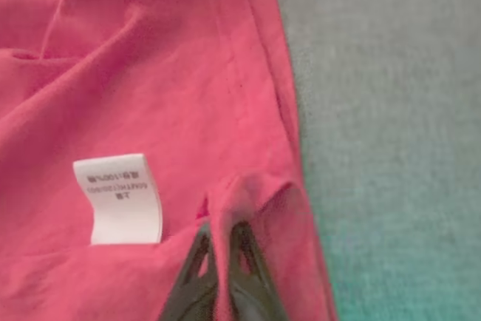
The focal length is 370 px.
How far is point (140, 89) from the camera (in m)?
0.150
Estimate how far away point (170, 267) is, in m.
0.109
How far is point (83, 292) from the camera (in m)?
0.115
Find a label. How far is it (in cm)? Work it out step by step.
Pixel: (118, 200)
Edges: (110, 156), (130, 244)
Span in the image = √((130 − 110)² + (244 − 156)²) = 90 px
True span ≈ 3.0 cm
Distance from the camera = focal length × true span ÷ span in the image = 370 × 3.0 ÷ 90 = 12.3 cm
